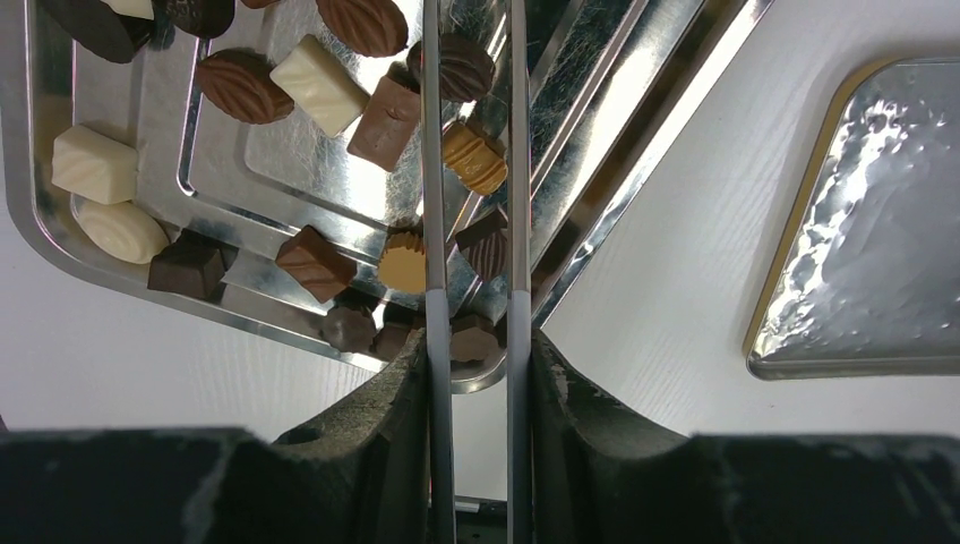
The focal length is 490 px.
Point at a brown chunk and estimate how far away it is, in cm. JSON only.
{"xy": [311, 261], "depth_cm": 23.5}
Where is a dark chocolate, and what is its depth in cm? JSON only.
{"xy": [111, 34], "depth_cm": 17.7}
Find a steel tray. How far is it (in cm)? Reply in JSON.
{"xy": [241, 181], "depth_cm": 22.8}
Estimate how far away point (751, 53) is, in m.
0.202
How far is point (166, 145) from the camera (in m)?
0.217
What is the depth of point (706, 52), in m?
0.195
